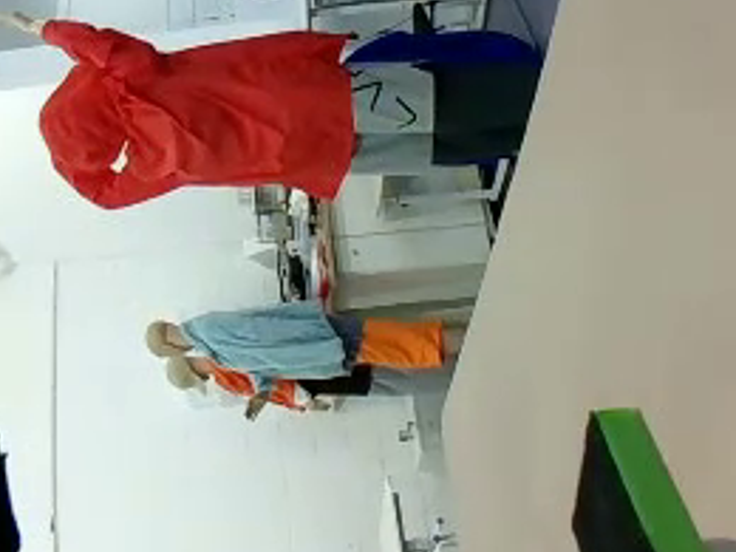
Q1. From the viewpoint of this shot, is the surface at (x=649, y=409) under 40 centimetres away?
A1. No

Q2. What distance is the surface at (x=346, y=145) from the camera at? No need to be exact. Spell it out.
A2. Two hundred eighty-seven centimetres

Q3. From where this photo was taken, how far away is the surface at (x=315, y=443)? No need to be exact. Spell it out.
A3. Five hundred ninety-two centimetres

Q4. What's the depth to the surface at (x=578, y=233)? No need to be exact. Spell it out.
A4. Sixty-four centimetres

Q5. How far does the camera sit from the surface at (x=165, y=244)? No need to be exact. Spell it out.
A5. Six hundred twelve centimetres

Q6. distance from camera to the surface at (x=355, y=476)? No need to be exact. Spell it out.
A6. Five hundred eighty-five centimetres

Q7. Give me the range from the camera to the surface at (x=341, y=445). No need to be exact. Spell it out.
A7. Five hundred ninety-two centimetres

